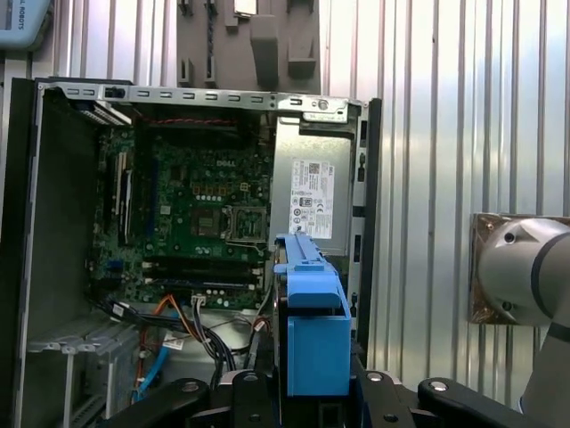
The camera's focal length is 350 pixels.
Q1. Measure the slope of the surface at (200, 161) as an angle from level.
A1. 3°.

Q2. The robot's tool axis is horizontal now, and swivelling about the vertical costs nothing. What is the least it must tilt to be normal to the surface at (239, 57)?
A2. 89°.

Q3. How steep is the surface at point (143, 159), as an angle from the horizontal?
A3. 89°.

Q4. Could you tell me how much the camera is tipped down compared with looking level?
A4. 88°.

